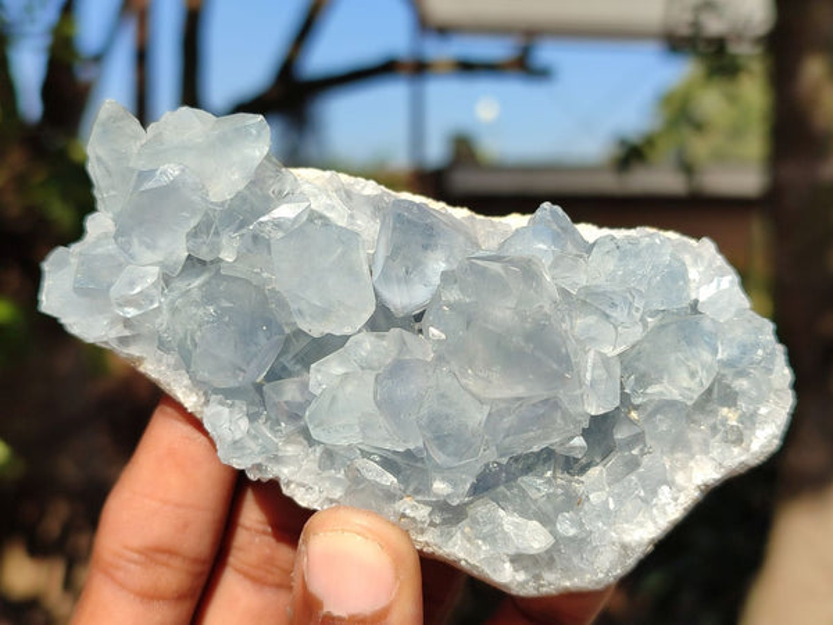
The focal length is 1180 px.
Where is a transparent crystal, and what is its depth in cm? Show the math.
Location: (424, 347)
Opposite edges: (85, 236), (762, 459)
Size in pixels = sqrt((762 - 85)^2 + (459 - 236)^2) = 713 px
True size: about 11.3 cm
Distance from the camera = focal length * true size / size in pixels = 1180 * 11.3 / 713 = 18.7 cm
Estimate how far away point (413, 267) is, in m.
0.183
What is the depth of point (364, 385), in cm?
18.3
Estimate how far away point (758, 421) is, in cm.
19.2
